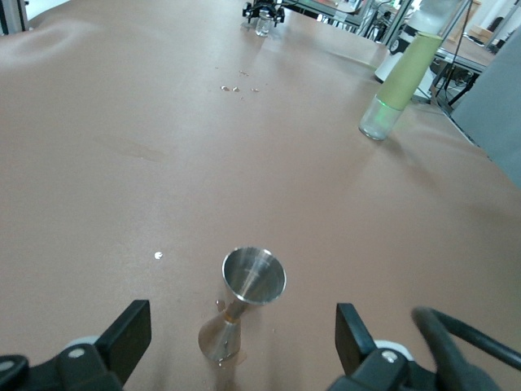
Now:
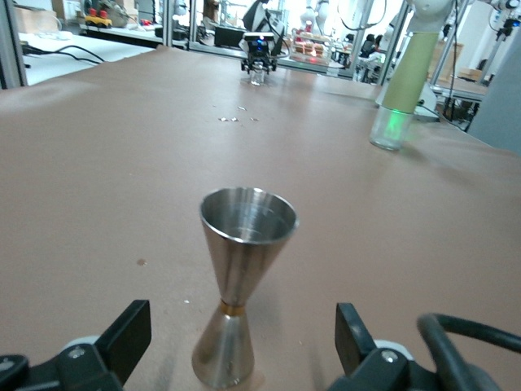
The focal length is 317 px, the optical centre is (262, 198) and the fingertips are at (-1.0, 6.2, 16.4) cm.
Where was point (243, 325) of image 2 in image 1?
[238, 325]
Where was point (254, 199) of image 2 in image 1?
[260, 254]
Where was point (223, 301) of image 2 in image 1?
[226, 311]
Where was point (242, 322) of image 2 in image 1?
[237, 324]
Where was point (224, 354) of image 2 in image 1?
[221, 341]
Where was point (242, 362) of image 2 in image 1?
[233, 345]
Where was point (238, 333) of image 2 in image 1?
[233, 330]
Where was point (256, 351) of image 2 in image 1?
[243, 335]
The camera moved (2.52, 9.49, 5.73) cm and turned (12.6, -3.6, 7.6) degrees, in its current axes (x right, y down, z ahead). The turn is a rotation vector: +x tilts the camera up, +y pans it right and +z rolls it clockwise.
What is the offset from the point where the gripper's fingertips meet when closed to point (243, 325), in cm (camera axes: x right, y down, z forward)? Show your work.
Match in image 1: (238, 325)
Lens distortion: small
Without the rotation = (238, 325) rotated by (-12.6, 3.6, -7.6) degrees = (280, 416)
Shift in y = 416 - 325 = 91 px
Pixels from centre = 416 - 198 = 218 px
Depth = (focal length × move down - pixels from centre × move ahead) / shift = (317 × 9.49 - 218 × 5.73) / 91 = (3008.33 - 1249.14) / 91 = 1759.19 / 91 = 19.3 cm
Right of the camera = (x - centre x) × depth / focal length = (243 - 262) × 19.3 / 317 = -1.2 cm
Down from the camera = (y - centre y) × depth / focal length = (325 - 198) × 19.3 / 317 = 7.7 cm
From the fingertips = (right, down, depth) - fingertips = (-1.2, 7.7, 19.3) - (-1.0, 6.2, 16.4) = (-0.2, 1.5, 2.9) cm
Would the fingertips close on that exact spot? no
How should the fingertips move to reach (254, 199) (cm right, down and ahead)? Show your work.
Match in image 1: (260, 254)
Lens distortion: small
Without the rotation = (260, 254) rotated by (-12.6, 3.6, -7.6) degrees = (293, 328)
Shift in y = 328 - 199 = 129 px
Pixels from centre = 328 - 198 = 130 px
Depth = (focal length × move down - pixels from centre × move ahead) / shift = (317 × 9.49 - 130 × 5.73) / 129 = (3008.33 - 744.9) / 129 = 2263.43 / 129 = 17.5 cm
Right of the camera = (x - centre x) × depth / focal length = (254 - 262) × 17.5 / 317 = -0.4 cm
Down from the camera = (y - centre y) × depth / focal length = (199 - 198) × 17.5 / 317 = 0.1 cm
From the fingertips = (right, down, depth) - fingertips = (-0.4, 0.1, 17.5) - (-1.0, 6.2, 16.4) = (0.6, -6.1, 1.1) cm
Would the fingertips close on that exact spot? no
